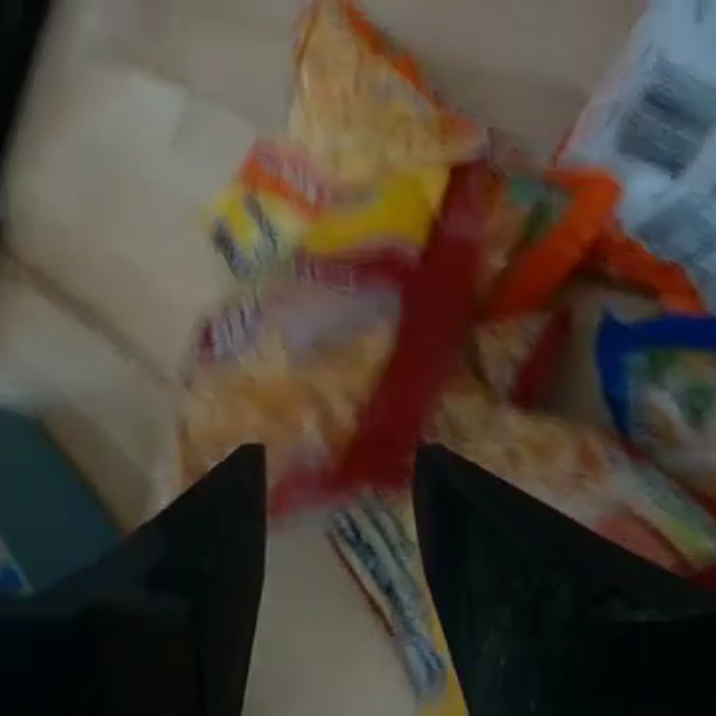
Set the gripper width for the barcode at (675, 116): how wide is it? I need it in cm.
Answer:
Around 2.0cm across.
